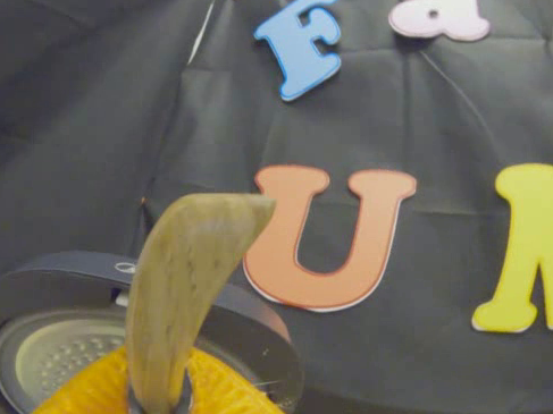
What's the straight distance from the surface at 432,185 over to the surface at 116,33?
roughly 92.6 centimeters

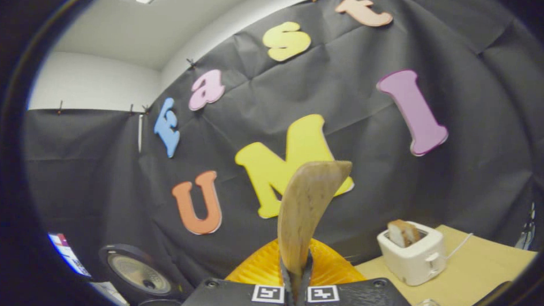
What's the straight distance from the surface at 295,200 over to the surface at 239,275?
roughly 5.8 centimeters

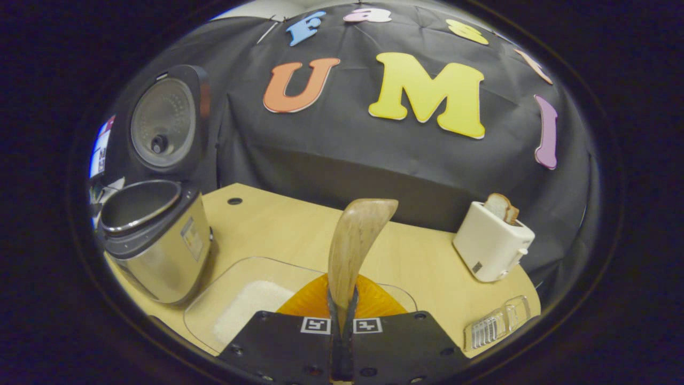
What's the straight distance from the surface at 460,238 over to the surface at 287,82?
roughly 90.5 centimeters

